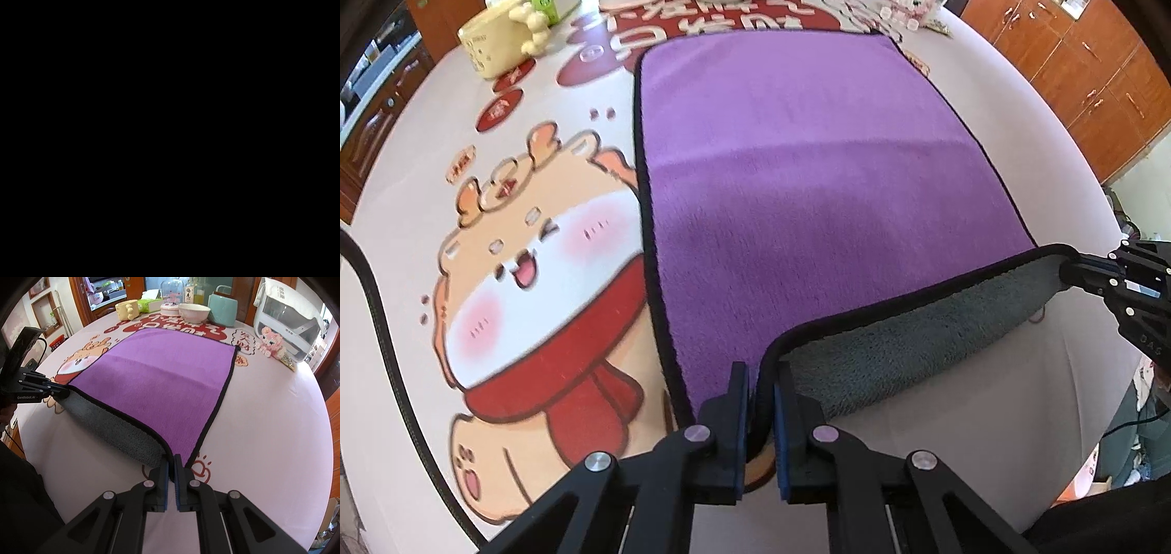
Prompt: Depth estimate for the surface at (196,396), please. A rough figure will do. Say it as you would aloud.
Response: One hundred ninety-four millimetres.

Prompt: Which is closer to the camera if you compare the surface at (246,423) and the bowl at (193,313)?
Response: The surface at (246,423).

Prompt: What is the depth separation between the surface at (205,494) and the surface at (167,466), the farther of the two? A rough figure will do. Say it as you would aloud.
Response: Thirty-five millimetres.

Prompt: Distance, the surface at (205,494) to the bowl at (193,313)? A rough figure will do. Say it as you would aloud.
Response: Four hundred forty-eight millimetres.

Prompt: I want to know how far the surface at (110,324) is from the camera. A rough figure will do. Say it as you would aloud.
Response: Three hundred seventy-nine millimetres.

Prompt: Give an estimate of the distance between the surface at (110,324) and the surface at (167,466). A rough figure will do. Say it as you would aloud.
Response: Five hundred seventy-three millimetres.

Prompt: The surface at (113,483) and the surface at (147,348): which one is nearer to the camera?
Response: The surface at (113,483).

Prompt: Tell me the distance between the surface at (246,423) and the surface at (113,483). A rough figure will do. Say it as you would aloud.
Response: Two hundred seven millimetres.

